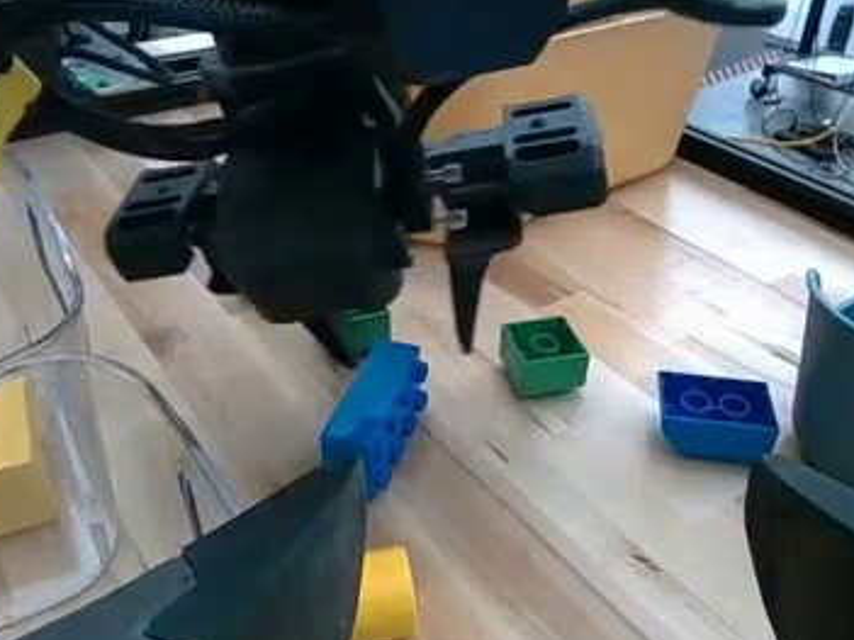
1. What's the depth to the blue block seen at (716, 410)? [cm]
33
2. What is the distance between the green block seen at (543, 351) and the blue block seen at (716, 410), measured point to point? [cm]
8
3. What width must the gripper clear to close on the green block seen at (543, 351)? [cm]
4
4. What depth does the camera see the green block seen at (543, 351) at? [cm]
35
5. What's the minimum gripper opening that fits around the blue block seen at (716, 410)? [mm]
47
